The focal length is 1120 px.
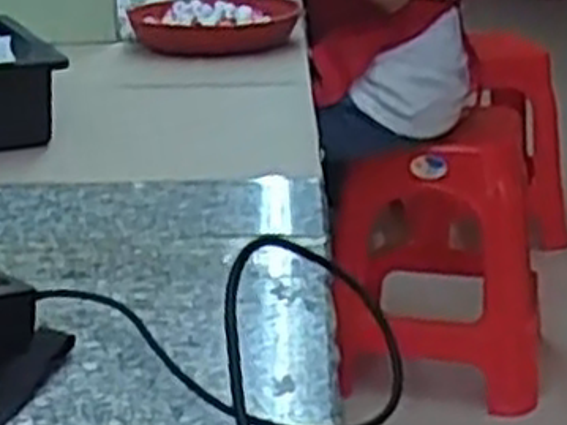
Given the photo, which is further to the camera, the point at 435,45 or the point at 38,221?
the point at 435,45

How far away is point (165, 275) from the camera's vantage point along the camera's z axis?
82.0cm

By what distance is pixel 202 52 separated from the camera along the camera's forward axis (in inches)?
61.49

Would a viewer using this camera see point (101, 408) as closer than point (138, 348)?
Yes

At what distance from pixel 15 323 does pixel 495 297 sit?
159.3 cm

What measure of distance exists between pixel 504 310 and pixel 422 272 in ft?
1.18

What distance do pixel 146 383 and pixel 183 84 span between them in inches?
33.73

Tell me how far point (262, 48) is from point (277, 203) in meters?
0.65

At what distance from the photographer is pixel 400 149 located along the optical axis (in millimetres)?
2125

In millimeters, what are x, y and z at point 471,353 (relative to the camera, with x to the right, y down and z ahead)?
(355, 267, 2163)

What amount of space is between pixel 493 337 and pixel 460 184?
0.31m

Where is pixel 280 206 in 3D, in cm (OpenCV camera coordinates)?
(-0.3, -0.5, 96.8)

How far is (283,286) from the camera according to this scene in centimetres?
77.6

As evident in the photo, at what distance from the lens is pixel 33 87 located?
111.6 cm

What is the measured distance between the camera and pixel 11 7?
6.583 ft

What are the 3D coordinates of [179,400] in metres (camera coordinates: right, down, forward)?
(-0.059, 0.106, 0.626)

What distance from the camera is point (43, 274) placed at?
83.3cm

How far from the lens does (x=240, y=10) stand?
1676 mm

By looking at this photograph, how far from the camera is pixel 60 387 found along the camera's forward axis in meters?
0.64

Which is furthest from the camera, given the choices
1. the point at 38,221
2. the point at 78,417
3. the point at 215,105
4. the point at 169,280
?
the point at 215,105

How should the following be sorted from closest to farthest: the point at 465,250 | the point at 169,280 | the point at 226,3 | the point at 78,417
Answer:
the point at 78,417 → the point at 169,280 → the point at 226,3 → the point at 465,250

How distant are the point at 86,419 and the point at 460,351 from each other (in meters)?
1.62
